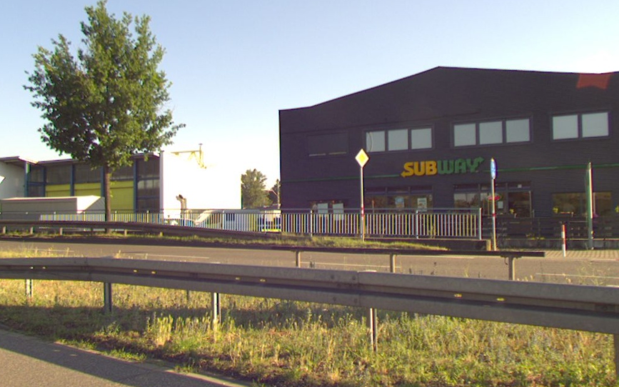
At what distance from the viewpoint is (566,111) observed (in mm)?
28611

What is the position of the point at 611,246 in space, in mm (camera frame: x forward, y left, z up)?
(25078, -11616, -2004)

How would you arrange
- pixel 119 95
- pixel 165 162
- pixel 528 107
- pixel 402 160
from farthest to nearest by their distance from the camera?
pixel 165 162 → pixel 402 160 → pixel 528 107 → pixel 119 95

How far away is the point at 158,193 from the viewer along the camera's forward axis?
143 feet

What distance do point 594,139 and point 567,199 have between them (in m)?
7.08

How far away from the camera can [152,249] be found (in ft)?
76.8

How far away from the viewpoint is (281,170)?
34.5 m

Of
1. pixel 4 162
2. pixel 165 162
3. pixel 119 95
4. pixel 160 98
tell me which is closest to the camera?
pixel 119 95

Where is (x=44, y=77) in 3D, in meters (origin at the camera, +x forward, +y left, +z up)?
(25.08, 10.96, 4.68)

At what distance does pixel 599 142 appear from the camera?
28006 mm

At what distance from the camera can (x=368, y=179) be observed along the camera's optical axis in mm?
32336

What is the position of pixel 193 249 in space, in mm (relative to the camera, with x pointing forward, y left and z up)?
(22464, 4253, -1996)

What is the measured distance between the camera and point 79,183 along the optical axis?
46398 millimetres

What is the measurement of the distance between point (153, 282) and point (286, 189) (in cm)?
2758

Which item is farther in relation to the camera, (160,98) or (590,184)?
(160,98)

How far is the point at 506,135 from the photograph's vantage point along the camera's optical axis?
29.8m

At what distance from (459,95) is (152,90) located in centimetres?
1453

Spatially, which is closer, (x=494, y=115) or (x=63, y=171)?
(x=494, y=115)

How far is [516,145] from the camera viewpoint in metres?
29.6

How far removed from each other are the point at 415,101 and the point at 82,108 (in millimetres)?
15987

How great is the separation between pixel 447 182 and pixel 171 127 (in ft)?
44.2

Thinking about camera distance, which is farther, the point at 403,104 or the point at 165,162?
the point at 165,162

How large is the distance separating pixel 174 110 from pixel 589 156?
59.7 feet
